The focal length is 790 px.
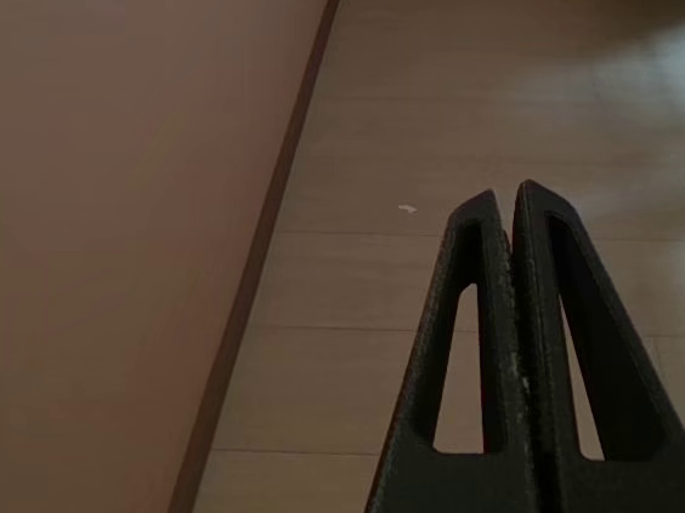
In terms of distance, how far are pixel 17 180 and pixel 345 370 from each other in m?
0.55

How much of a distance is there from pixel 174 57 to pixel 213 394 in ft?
1.34

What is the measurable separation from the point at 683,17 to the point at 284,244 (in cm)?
109.5

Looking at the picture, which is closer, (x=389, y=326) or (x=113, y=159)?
(x=113, y=159)

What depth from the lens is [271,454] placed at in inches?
37.94

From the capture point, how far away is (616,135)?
1.38 meters

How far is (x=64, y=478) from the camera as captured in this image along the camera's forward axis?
676 mm

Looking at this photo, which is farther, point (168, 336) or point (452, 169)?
point (452, 169)

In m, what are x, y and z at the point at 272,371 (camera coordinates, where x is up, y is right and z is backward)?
(-0.150, -0.087, -1.053)

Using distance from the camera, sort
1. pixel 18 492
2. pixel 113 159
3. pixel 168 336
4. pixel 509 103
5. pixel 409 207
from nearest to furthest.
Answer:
pixel 18 492 < pixel 113 159 < pixel 168 336 < pixel 409 207 < pixel 509 103

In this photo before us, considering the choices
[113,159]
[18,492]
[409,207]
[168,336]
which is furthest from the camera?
[409,207]

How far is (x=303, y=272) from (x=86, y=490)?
0.53 meters

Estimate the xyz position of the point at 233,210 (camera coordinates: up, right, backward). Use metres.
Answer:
(0.064, -0.145, -1.110)

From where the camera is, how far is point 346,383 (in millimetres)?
1027

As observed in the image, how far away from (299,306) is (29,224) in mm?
556

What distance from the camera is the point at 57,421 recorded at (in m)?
0.66

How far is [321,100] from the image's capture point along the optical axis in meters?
1.53

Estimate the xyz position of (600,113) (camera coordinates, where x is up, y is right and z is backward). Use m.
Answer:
(0.270, 0.485, -1.430)

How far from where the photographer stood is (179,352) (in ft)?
3.01

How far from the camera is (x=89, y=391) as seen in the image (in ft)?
2.35

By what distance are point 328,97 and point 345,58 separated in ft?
0.51

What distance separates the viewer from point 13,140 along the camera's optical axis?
0.59 meters
